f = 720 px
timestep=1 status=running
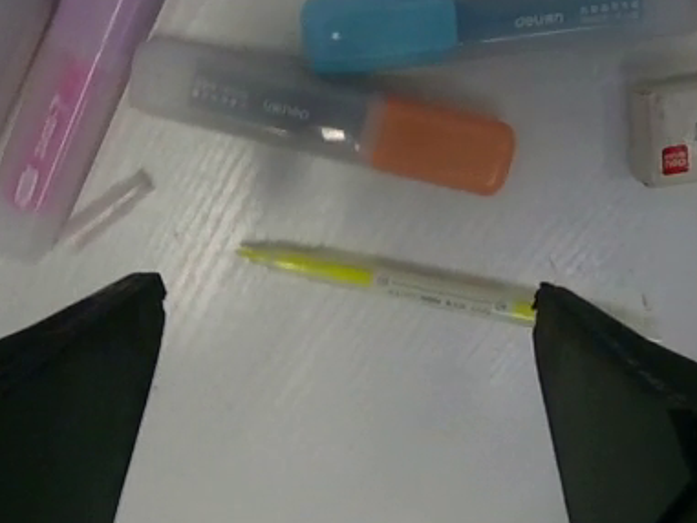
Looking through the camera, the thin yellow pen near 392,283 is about 24.2 centimetres away.
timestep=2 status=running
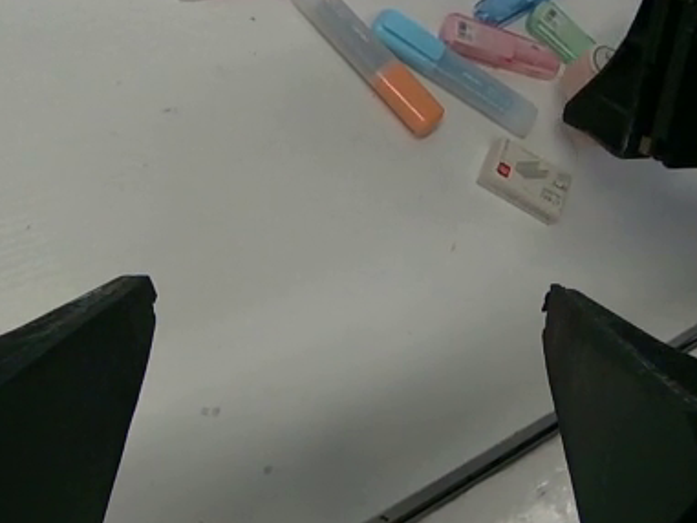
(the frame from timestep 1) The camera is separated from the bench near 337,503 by 27.8 centimetres.
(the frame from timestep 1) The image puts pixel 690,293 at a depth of 24.3 centimetres.
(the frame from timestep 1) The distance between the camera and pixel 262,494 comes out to 27.8 centimetres.
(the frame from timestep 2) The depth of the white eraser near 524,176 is 42.9 centimetres.
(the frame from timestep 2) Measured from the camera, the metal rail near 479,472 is 39.6 centimetres away.
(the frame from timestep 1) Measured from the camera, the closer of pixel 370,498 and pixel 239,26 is pixel 239,26.
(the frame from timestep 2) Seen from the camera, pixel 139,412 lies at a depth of 35.1 centimetres.
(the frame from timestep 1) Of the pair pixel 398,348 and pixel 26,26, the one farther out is pixel 398,348.
